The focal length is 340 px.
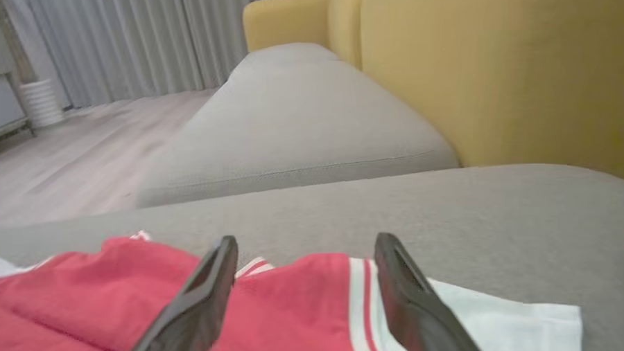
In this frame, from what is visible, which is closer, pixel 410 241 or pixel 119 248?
pixel 119 248

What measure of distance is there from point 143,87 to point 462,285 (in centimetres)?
393.1

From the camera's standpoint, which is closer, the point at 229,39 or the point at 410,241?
the point at 410,241

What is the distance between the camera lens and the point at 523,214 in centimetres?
28.5

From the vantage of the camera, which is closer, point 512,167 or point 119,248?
point 119,248

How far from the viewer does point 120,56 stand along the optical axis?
3.437 metres

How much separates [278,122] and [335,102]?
0.519 feet

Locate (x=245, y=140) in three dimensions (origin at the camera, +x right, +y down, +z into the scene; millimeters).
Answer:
(-117, -61, 614)

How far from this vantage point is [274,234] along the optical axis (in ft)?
0.940

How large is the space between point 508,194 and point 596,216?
0.223 feet

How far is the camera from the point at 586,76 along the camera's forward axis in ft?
1.460

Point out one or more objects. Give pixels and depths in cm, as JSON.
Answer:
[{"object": "yellow backrest", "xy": [516, 45], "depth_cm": 46.2}]

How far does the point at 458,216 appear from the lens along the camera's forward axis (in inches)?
11.40

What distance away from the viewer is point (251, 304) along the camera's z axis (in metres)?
0.170

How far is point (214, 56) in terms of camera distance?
3.495 meters

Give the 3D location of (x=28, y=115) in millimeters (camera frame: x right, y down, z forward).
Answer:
(-2175, -467, 2573)

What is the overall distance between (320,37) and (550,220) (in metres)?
2.546

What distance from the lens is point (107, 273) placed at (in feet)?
0.653
